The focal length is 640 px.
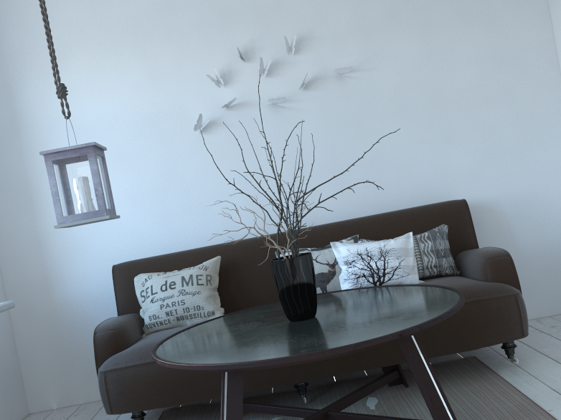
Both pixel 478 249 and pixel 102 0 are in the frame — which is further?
pixel 102 0

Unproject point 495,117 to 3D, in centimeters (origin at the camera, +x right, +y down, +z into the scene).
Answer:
(133, -58, 397)

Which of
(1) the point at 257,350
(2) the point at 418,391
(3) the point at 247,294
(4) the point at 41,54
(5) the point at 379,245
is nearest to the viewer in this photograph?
(1) the point at 257,350

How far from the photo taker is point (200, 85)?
13.0 feet

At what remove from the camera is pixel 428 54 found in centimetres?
397

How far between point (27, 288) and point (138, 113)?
1298mm

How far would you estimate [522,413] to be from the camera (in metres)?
2.50

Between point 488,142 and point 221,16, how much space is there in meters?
1.83

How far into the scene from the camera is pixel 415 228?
3709 millimetres

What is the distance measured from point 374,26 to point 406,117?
59cm

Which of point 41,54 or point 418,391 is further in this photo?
point 41,54

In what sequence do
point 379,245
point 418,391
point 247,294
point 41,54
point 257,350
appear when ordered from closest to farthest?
1. point 257,350
2. point 418,391
3. point 379,245
4. point 247,294
5. point 41,54

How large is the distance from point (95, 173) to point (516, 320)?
6.72 ft

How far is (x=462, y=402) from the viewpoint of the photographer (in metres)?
2.74

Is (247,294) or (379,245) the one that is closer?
(379,245)

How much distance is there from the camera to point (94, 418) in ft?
11.7

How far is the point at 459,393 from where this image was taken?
9.38 feet

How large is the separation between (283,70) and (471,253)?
62.4 inches

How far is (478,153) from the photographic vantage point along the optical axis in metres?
3.97

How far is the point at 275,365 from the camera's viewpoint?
2.06m

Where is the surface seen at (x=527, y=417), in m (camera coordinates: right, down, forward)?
(0.96, 0.80, 2.45)

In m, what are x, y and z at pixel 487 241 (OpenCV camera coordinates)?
(1.29, 0.20, 3.98)

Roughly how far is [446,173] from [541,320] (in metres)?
1.07
